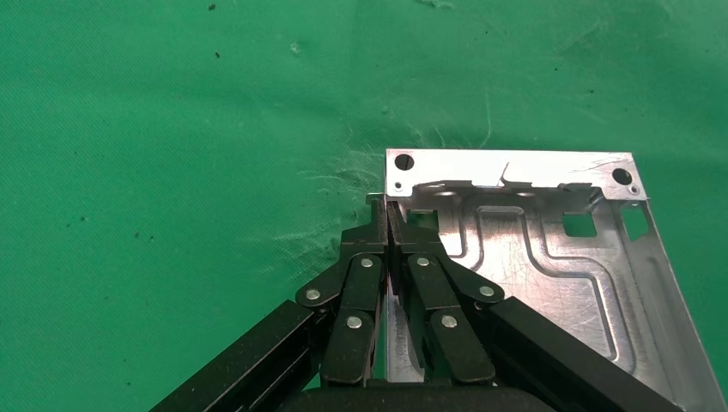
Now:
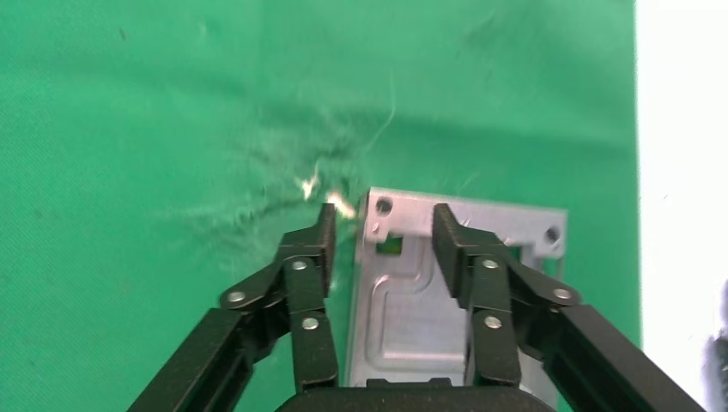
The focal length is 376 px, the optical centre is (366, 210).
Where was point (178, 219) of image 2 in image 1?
[268, 243]
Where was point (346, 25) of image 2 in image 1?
[440, 39]
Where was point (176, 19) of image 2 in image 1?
[268, 37]
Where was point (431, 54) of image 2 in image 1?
[529, 68]
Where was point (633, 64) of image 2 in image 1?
out of view
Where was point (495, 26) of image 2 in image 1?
[600, 36]
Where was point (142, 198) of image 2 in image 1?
[234, 221]
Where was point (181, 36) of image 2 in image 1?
[273, 54]
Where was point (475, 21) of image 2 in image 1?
[577, 31]
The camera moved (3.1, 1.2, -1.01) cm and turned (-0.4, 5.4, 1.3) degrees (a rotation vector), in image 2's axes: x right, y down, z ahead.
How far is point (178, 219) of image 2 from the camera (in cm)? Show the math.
Match in image 1: (268, 243)
Lens distortion: small
Corrected for the turn = (268, 243) rotated by (0.4, -5.4, -1.3) degrees = (230, 244)
Disparity in x = 230 - 178 = 52 px
Pixels from centre = 230 - 366 = -136 px
Depth = (focal length × move right - pixels from centre × move ahead) / disparity = (376 × 3.1 - (-136) × (-1.01)) / 52 = (1165.6 - 137.36) / 52 = 1028.24 / 52 = 19.8 cm
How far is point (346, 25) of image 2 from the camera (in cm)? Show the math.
Match in image 1: (440, 39)
Lens distortion: small
Corrected for the turn = (440, 39) rotated by (0.4, -5.4, -1.3) degrees = (400, 37)
Disparity in x = 400 - 346 = 54 px
Pixels from centre = 400 - 366 = 34 px
Depth = (focal length × move right - pixels from centre × move ahead) / disparity = (376 × 3.1 - 34 × (-1.01)) / 54 = (1165.6 - (-34.34)) / 54 = 1199.94 / 54 = 22.2 cm
